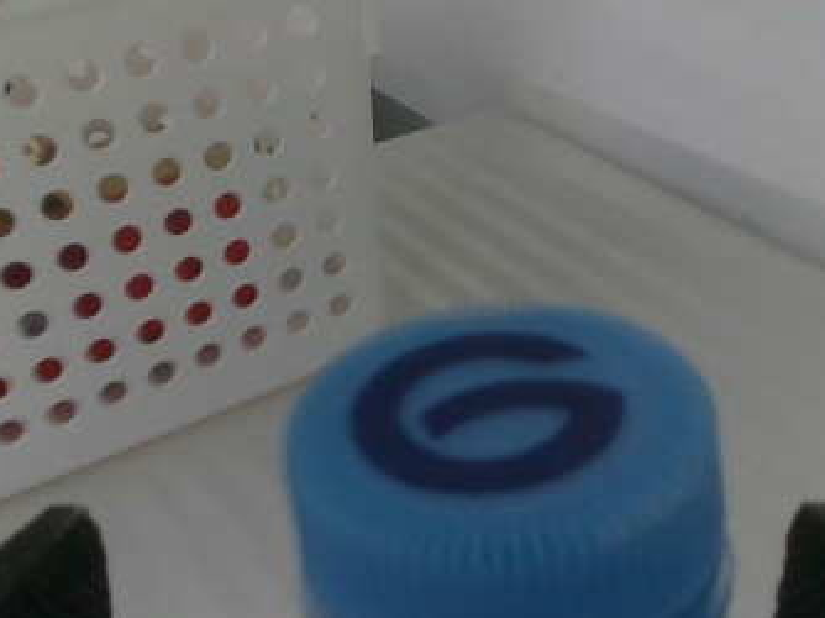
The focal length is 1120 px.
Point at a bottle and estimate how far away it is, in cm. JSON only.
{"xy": [443, 596], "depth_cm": 25.2}
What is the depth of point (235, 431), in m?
0.36
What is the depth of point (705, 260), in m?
0.41
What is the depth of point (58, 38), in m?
0.28
